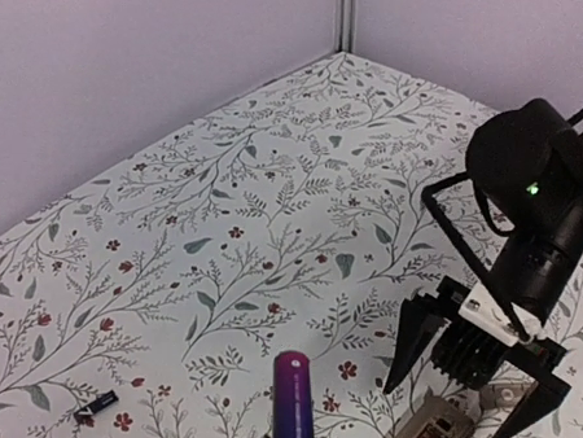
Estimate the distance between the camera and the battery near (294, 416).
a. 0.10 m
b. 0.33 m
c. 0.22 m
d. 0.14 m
a
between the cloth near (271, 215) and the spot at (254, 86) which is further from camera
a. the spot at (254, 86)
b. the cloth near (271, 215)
a
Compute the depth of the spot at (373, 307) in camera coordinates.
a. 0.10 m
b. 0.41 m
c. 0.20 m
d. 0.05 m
b
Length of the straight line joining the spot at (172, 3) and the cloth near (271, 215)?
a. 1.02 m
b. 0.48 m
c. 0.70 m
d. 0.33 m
d
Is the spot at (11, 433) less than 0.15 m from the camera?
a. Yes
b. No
b
